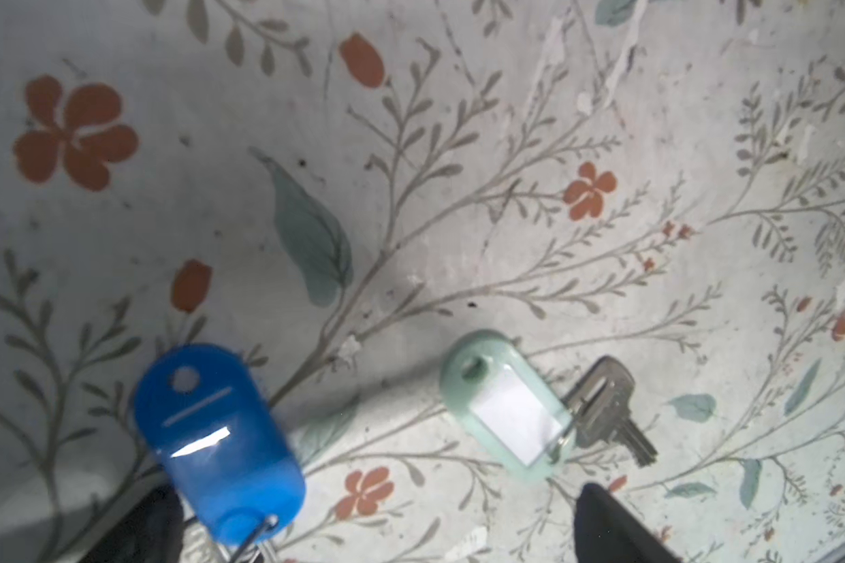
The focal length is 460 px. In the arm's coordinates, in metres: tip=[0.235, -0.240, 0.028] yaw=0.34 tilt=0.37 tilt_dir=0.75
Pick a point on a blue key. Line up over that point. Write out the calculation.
Blue key: at (203, 417)
Spot straight below the gripper: (346, 455)
Offset right in the image ≈ -0.030 m
Offset up in the image ≈ 0.021 m
Image right, in the arm's axes = (cos(yaw), sin(yaw)) = (cos(0.34), sin(0.34)) = (0.943, 0.333)
Image up, in the arm's axes = (-sin(yaw), cos(yaw)) = (-0.333, 0.943)
Move = offset right × image right + offset up × image up = -0.030 × (0.943, 0.333) + 0.021 × (-0.333, 0.943) = (-0.035, 0.010) m
Target = tip + move = (0.235, -0.240) + (-0.035, 0.010) = (0.200, -0.230) m
Length of the move = √((-0.035)² + 0.010²) = 0.036 m
Lined up to begin with (within 0.02 m)? 0.036 ≥ 0.02, so no
